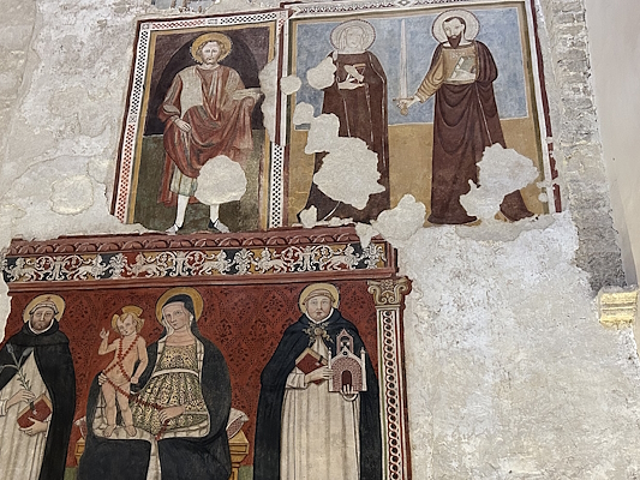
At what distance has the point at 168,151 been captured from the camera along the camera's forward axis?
4933mm

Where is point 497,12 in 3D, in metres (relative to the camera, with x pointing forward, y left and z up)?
(5.20, -1.05, 1.34)

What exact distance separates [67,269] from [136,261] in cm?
36

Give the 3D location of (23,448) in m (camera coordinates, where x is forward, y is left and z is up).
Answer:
(4.15, 1.40, -0.98)

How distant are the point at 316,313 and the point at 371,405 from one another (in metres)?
0.53

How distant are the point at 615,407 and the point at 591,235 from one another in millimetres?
880

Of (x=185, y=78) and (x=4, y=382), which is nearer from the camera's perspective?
(x=4, y=382)

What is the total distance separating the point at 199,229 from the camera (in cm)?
463

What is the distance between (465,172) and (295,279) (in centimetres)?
108

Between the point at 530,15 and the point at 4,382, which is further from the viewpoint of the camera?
the point at 530,15

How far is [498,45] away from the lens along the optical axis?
5.09m

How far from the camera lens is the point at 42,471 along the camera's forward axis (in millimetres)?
4095

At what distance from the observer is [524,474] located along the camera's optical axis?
3.89 meters

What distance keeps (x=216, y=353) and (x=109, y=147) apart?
1450mm

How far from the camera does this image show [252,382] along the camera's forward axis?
4.20 meters

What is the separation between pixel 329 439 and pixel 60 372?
137 cm

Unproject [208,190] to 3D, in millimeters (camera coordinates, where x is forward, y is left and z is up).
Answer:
(4774, 605, 270)

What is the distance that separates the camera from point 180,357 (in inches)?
169

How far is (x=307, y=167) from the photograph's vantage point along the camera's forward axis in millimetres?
4781

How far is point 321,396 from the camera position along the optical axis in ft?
13.5

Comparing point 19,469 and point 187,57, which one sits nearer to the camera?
point 19,469
